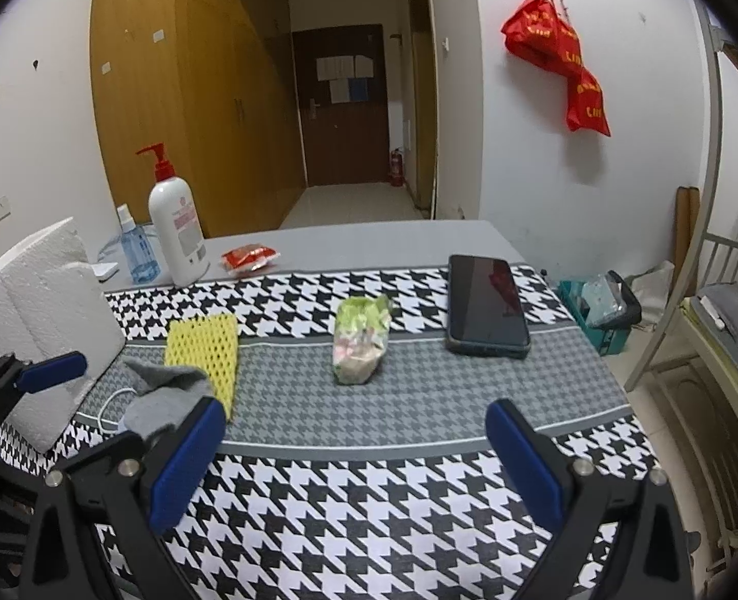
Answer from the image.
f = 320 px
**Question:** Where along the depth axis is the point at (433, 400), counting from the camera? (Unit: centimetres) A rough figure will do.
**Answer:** Approx. 22 centimetres

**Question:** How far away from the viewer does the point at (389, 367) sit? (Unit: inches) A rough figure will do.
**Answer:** Approx. 10 inches

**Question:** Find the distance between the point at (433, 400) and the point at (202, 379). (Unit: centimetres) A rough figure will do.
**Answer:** Approx. 18 centimetres

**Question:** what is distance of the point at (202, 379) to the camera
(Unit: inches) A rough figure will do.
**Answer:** Approx. 8 inches

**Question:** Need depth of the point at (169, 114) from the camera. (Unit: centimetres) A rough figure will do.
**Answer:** Approx. 104 centimetres

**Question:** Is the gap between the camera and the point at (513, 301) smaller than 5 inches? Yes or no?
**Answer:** No

